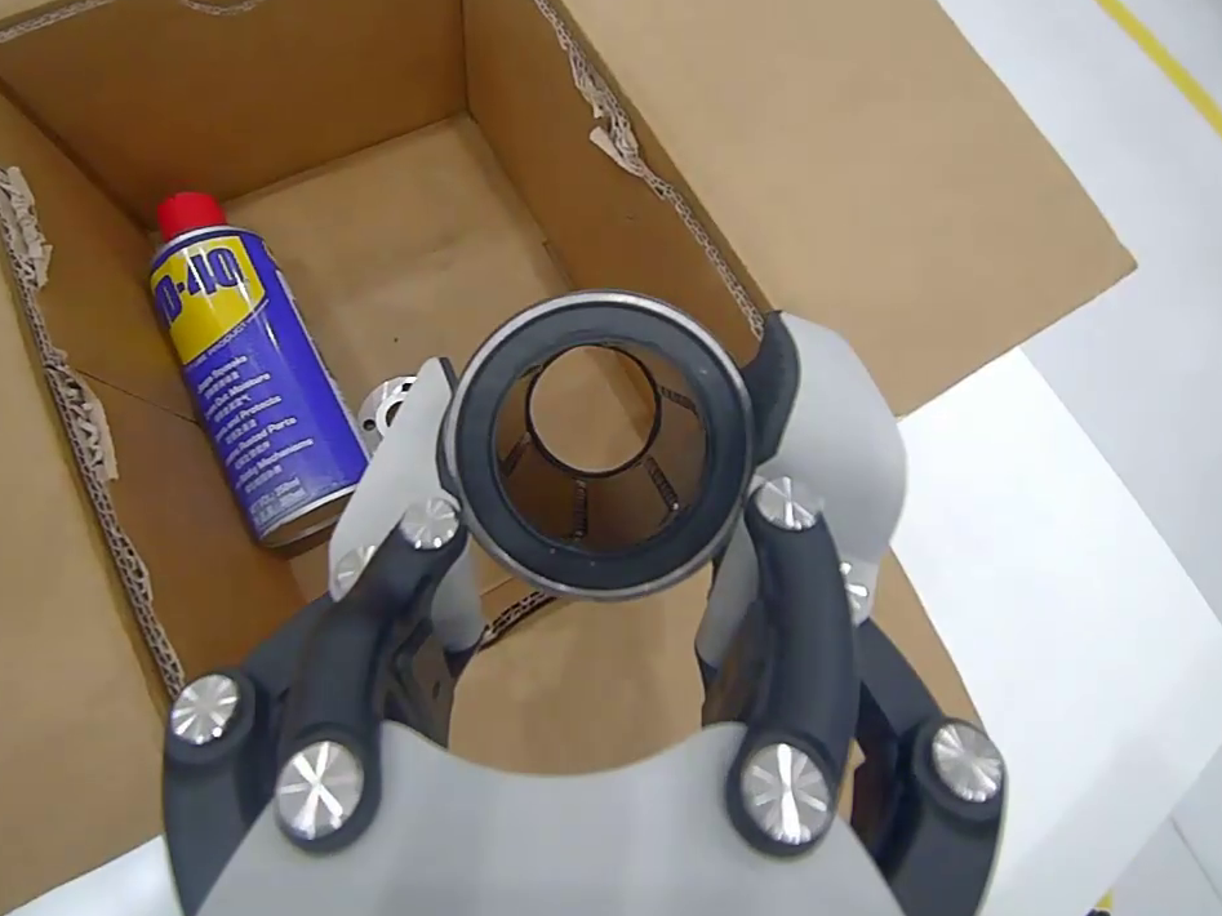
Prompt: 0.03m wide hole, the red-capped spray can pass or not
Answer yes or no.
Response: no

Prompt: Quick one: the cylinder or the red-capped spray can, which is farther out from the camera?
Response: the red-capped spray can

